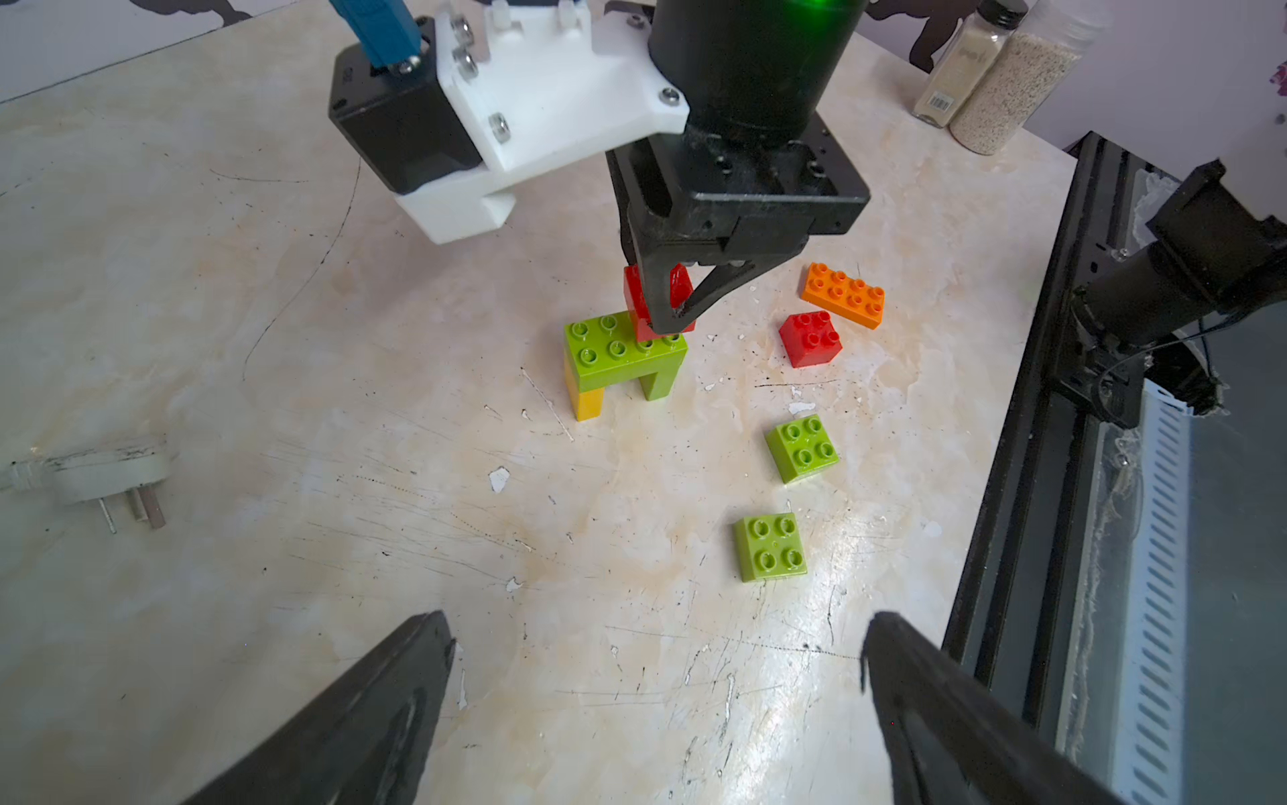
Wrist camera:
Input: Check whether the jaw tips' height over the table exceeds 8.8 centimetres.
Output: yep
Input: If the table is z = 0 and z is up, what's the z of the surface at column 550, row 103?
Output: 18.3 centimetres
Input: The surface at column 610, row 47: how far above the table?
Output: 19.0 centimetres
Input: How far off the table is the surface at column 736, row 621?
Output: 0.0 centimetres
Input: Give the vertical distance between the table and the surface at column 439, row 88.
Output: 19.0 centimetres
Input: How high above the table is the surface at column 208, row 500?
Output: 0.0 centimetres
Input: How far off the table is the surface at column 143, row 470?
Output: 3.0 centimetres
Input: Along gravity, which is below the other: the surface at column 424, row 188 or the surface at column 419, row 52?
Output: the surface at column 424, row 188
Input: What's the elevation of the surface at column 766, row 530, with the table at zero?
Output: 2.2 centimetres
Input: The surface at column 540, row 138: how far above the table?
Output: 17.8 centimetres
